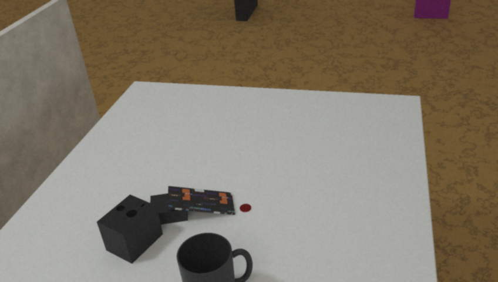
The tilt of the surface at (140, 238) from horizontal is 90 deg.
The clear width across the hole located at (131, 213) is 1.9 cm.
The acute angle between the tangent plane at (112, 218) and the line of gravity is 90 deg.
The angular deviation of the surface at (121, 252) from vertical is 0 deg.
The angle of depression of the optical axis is 34 deg.
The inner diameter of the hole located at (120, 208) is 1.5 cm.
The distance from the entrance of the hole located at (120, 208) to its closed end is 0.8 cm.
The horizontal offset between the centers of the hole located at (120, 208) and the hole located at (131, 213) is 2.7 cm.
